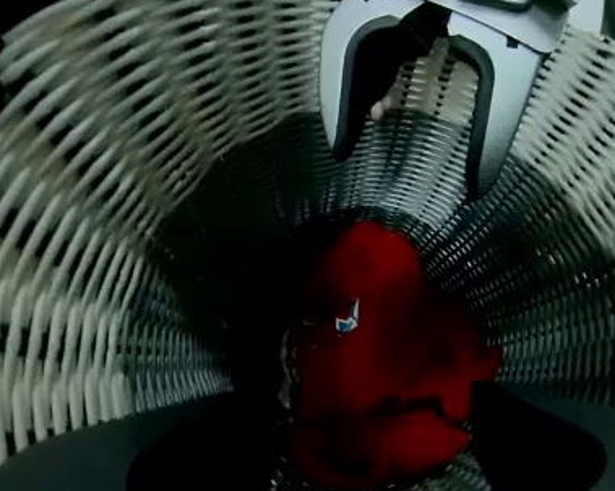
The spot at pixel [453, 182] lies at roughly 254mm from the camera.
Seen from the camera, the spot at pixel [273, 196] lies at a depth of 277mm.
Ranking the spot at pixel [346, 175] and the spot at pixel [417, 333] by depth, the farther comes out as the spot at pixel [346, 175].
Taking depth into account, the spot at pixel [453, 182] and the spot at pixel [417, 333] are 185mm apart.
